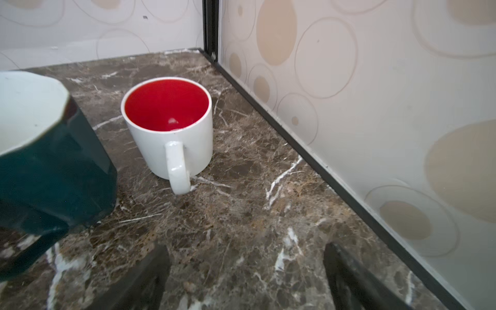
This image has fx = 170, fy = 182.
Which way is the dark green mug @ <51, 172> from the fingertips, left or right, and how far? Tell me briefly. 11.4 cm to the left, roughly.
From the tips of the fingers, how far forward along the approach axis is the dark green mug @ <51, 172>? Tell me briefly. Close to 2.6 cm.
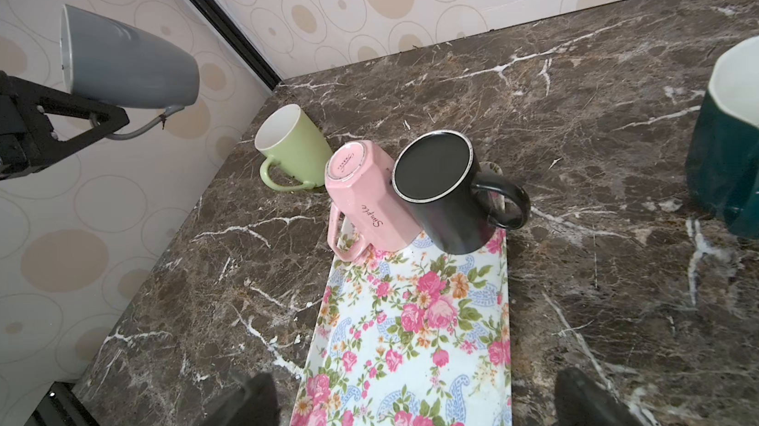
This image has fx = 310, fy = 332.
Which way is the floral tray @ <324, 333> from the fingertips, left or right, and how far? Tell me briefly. 10.4 cm to the left, roughly.
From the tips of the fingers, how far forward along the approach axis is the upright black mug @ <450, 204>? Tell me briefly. Close to 17.4 cm.
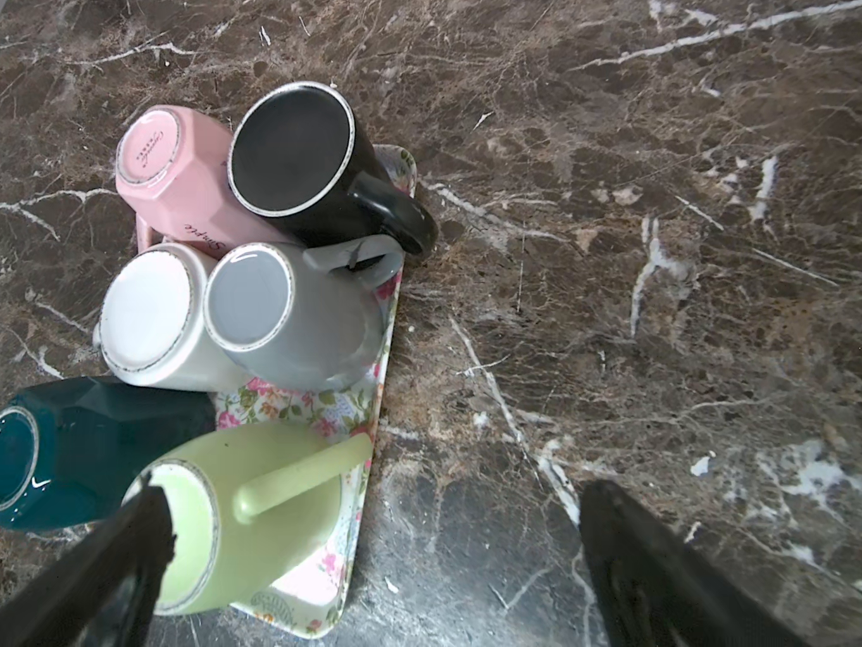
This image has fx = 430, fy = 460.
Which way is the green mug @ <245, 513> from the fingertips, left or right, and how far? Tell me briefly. 5.6 cm to the left, roughly.
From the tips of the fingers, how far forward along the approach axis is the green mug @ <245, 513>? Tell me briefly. Close to 5.8 cm.
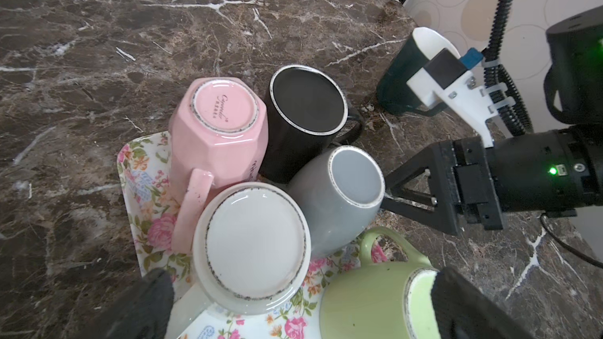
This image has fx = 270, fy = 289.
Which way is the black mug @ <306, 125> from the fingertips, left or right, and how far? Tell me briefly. 0.8 cm to the right, roughly.
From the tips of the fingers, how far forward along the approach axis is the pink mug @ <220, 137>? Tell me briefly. Close to 10.1 cm.
